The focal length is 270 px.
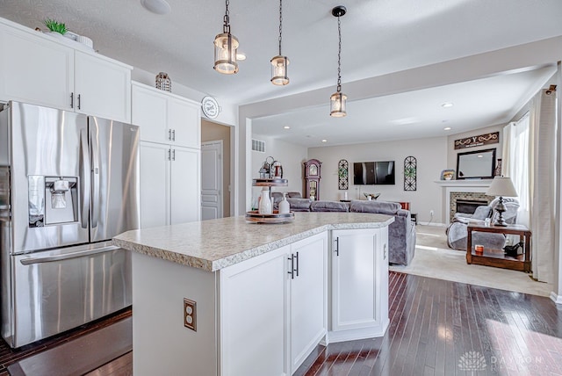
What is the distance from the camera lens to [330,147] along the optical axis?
9.80m

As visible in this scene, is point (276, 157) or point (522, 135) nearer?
point (522, 135)

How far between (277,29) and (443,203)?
7.30m

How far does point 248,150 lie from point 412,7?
10.8ft

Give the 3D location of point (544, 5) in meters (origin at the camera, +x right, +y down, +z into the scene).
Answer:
(2.18, -1.51, 2.25)

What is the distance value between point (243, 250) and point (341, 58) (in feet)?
9.28

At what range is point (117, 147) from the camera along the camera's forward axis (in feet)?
8.20

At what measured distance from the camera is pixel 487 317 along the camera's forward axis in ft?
8.11

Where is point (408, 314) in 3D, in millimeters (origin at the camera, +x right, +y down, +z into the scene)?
(1208, 1191, 2568)

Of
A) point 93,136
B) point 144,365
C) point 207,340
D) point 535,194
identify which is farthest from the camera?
point 535,194

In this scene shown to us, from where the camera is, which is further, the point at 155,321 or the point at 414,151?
the point at 414,151

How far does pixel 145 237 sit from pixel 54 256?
1.18 m

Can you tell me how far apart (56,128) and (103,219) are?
80 cm

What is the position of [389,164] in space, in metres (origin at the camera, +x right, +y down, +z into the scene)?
(3.46, -0.74, 8.68)

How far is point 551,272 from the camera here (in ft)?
10.3

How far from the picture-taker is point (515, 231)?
3.79 m

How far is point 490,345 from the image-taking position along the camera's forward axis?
6.68 feet

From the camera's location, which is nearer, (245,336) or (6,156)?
(245,336)

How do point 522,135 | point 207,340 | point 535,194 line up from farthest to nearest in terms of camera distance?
1. point 522,135
2. point 535,194
3. point 207,340

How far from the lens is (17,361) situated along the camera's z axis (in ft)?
6.06

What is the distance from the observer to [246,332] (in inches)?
49.8

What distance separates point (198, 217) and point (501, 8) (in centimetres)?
377

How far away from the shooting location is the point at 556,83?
319 centimetres
